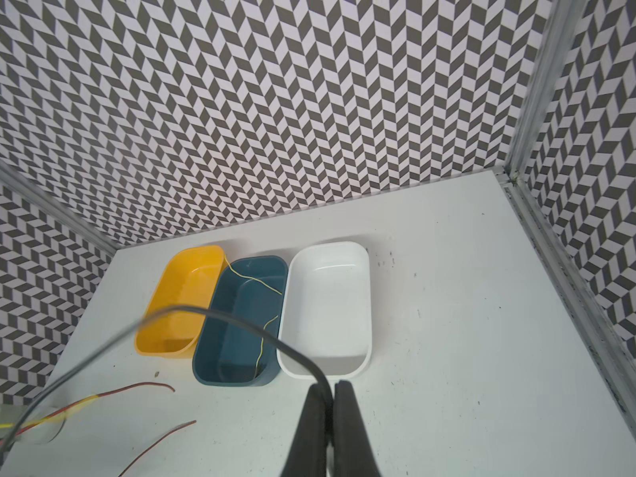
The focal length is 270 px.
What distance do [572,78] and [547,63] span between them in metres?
0.045

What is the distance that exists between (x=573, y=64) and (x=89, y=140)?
92.5 cm

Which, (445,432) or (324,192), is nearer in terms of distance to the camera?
(445,432)

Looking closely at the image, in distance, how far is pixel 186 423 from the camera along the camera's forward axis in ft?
1.650

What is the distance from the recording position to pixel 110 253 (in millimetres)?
872

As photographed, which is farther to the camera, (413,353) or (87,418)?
(87,418)

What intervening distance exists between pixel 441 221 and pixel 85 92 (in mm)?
765

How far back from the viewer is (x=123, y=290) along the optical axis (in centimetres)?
77.1

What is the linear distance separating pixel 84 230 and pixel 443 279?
0.981 metres

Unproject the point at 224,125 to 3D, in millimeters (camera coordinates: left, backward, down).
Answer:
(193, -550, -220)

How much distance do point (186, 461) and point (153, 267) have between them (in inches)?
20.13

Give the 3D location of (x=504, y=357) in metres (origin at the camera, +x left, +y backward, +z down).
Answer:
(-0.285, -0.415, 0.171)

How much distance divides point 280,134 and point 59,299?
77.4 centimetres

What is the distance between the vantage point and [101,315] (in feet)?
2.413

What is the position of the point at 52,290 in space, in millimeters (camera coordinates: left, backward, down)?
(746, -725, 137)

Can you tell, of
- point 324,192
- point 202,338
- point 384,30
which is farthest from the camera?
point 324,192

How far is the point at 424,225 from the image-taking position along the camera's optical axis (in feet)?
1.991

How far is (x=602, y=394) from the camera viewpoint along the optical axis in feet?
1.169

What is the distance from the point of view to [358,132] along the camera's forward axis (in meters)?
0.564

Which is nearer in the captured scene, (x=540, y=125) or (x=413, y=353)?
(x=413, y=353)

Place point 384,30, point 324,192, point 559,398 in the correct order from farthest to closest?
point 324,192 → point 384,30 → point 559,398

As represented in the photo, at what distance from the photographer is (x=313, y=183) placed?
2.175ft

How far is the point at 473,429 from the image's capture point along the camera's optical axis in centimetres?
37.5
